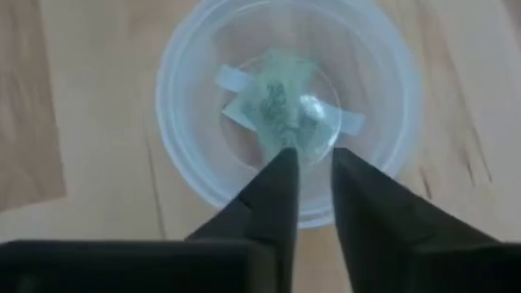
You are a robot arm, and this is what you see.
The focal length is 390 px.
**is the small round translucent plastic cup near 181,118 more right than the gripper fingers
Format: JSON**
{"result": false}

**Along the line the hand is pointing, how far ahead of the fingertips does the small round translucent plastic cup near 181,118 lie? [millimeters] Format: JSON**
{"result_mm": 48}

